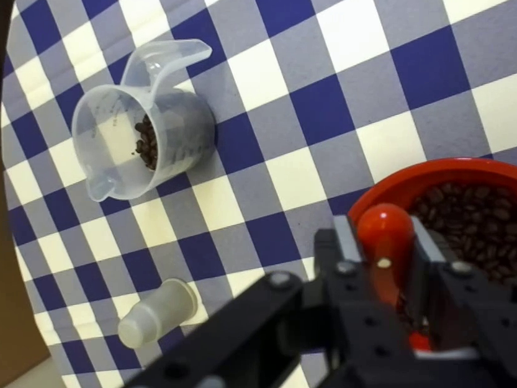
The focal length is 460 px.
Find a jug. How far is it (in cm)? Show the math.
Location: (114, 107)
Opposite edges: (71, 124), (213, 116)
Size in pixels = sqrt((213 - 71)**2 + (124 - 116)**2) = 142 px
Real size ~ 10.6 cm
Depth = focal length * real size / size in pixels = 460 * 10.6 / 142 = 34.3 cm
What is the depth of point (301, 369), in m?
0.414
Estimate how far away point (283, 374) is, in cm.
11.9
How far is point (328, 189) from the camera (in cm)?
35.5
